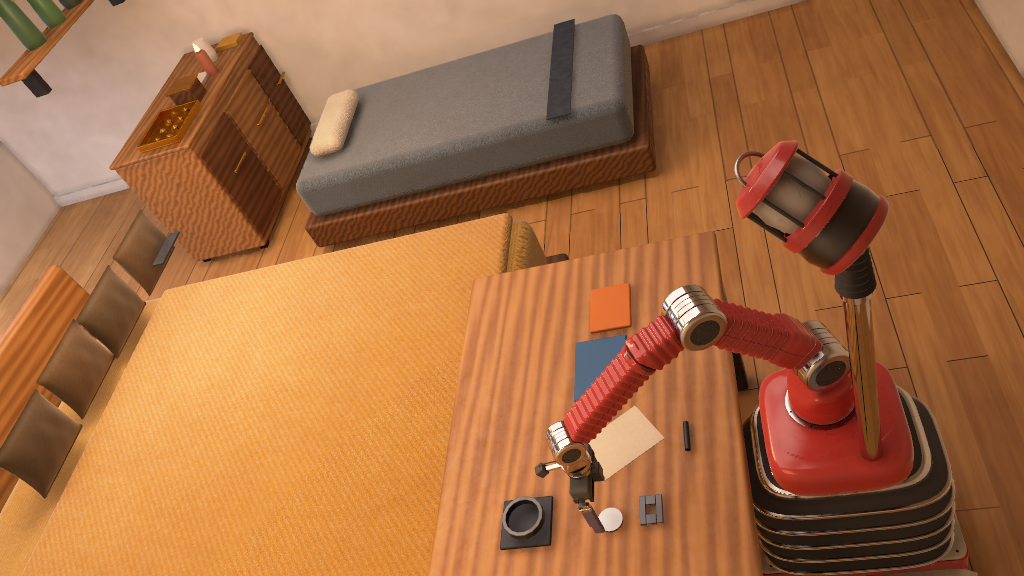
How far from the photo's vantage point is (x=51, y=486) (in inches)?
126.00

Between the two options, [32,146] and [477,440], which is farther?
[32,146]

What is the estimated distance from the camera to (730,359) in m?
2.267

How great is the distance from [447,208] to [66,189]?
366.9 cm

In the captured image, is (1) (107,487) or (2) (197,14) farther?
(2) (197,14)

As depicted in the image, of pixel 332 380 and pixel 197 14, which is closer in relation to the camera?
pixel 332 380

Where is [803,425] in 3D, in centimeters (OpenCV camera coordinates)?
(71.0, 33.5, 198.5)

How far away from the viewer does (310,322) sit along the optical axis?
11.026ft

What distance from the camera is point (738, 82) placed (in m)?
4.415

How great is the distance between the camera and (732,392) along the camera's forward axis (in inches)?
86.21

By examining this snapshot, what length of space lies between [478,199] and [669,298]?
269.8cm

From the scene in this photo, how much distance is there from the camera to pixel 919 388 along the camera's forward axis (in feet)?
9.373

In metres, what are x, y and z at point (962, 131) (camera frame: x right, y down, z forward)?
(1.991, -0.692, 3.602)

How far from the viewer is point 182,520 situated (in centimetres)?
286.0

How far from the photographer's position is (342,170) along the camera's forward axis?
14.141ft

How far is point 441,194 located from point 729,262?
1561mm

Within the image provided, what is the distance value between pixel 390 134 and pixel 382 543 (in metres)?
2.486

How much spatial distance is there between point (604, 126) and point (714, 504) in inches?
92.11

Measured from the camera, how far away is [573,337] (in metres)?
2.523

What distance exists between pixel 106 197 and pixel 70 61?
3.771ft

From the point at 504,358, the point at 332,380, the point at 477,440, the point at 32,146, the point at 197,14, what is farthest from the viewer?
the point at 32,146

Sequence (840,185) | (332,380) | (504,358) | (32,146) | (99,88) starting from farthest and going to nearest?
(32,146), (99,88), (332,380), (504,358), (840,185)

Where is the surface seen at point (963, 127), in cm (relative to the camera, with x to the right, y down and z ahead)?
(200.4, -71.2, 361.6)
